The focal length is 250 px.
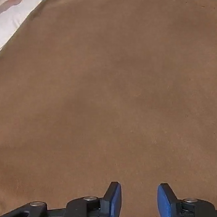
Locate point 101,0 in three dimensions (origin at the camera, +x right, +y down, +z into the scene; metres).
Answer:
(-0.014, -0.156, 0.335)

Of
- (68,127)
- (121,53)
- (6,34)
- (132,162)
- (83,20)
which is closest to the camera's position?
(132,162)

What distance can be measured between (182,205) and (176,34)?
22.0 centimetres

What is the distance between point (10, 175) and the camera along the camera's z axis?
213 millimetres

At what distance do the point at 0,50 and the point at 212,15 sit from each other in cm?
29.3

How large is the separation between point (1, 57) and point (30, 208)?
0.276m

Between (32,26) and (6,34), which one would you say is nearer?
(32,26)

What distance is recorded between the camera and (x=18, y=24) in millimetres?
388

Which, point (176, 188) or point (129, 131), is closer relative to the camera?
point (176, 188)

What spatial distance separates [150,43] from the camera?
26.1cm

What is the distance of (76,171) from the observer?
0.656 ft

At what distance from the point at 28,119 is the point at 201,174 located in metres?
0.171

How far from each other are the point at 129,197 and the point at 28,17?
0.307m

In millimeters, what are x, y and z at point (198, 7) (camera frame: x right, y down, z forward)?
(113, -136, 290)

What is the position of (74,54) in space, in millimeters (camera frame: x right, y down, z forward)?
(-40, -62, 276)

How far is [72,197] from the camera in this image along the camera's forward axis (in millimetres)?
189

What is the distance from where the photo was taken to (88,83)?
24.6 cm

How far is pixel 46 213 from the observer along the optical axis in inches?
3.41

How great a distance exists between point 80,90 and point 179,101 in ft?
0.315

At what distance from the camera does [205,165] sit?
0.584 ft

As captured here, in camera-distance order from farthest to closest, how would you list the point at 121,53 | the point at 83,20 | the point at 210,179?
the point at 83,20 > the point at 121,53 > the point at 210,179

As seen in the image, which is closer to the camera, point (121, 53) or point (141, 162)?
point (141, 162)

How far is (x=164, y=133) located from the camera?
0.663 ft
